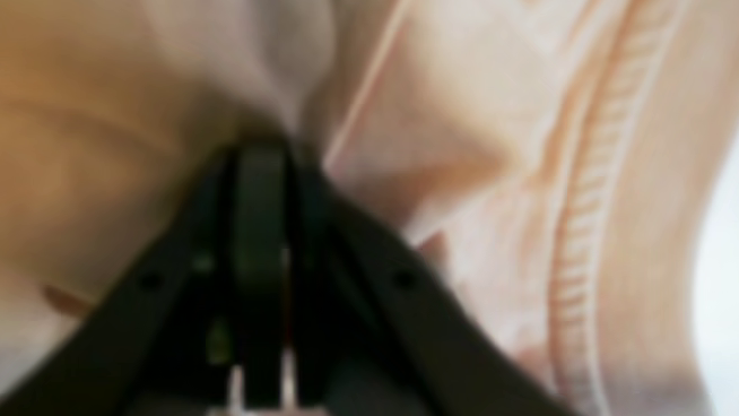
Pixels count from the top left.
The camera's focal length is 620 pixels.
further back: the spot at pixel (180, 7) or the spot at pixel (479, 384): the spot at pixel (180, 7)
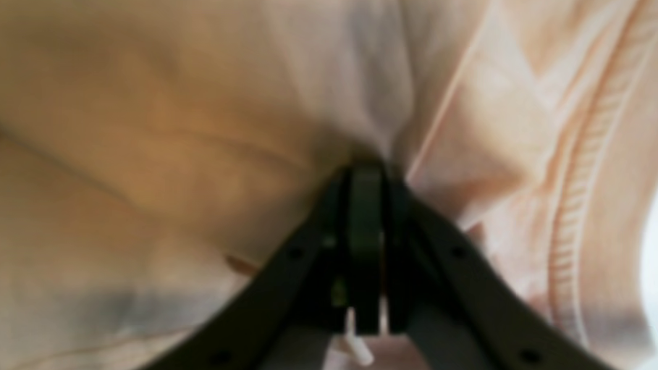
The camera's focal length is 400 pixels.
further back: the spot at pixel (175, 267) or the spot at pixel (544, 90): the spot at pixel (175, 267)
